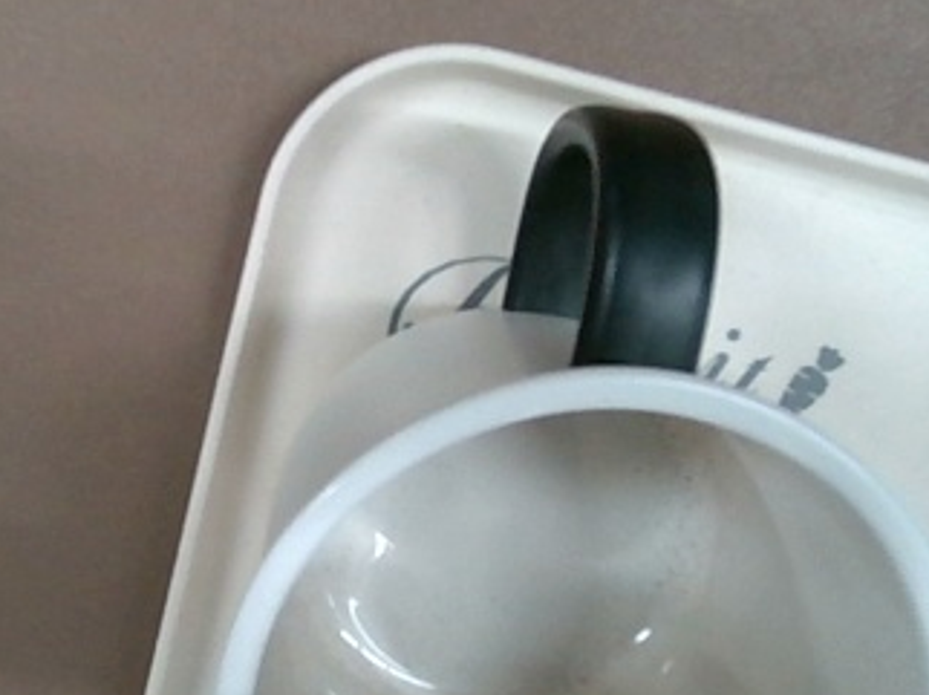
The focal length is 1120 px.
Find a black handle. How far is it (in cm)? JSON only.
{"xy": [615, 232], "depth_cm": 13.2}
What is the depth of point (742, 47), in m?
0.203
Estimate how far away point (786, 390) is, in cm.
21.0
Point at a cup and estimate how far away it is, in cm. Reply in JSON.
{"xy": [532, 523], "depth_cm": 21.2}
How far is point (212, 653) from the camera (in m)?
0.221
